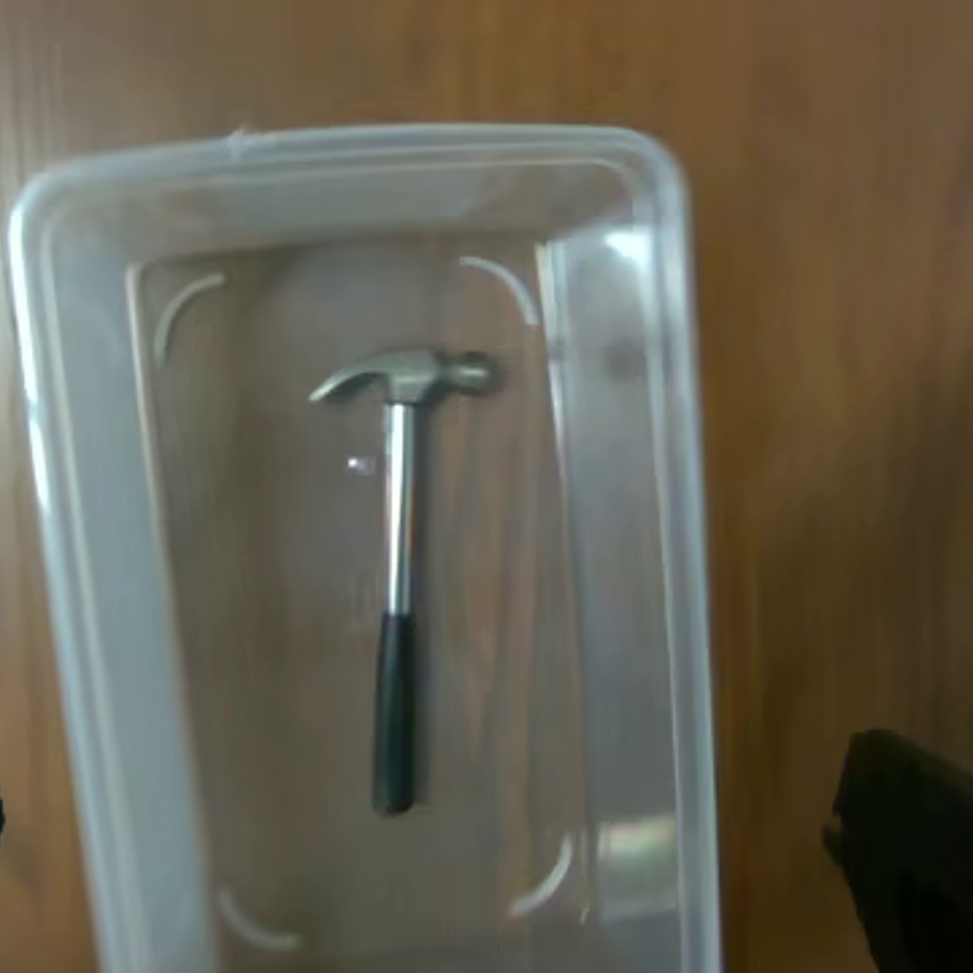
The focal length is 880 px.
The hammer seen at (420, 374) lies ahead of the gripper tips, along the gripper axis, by 26.1 centimetres.
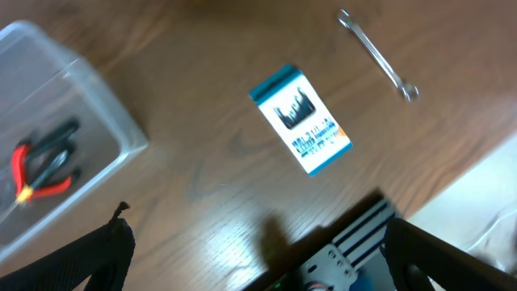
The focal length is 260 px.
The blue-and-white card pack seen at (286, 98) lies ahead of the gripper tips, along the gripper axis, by 28.4 centimetres.
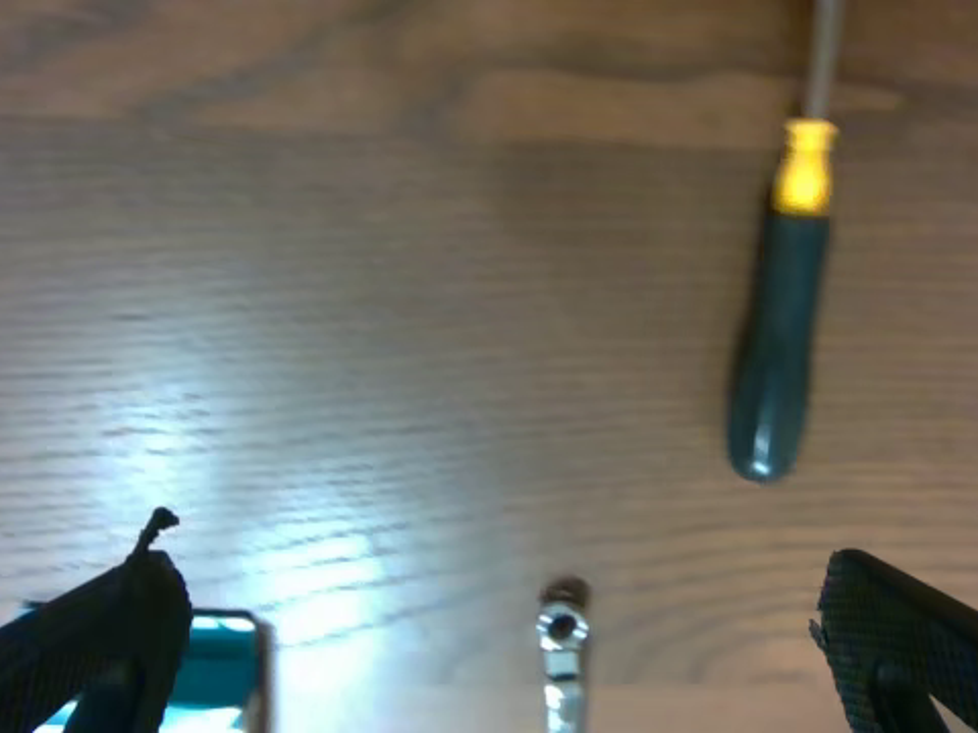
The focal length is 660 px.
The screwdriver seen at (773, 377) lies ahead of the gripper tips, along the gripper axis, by 9.0 centimetres.
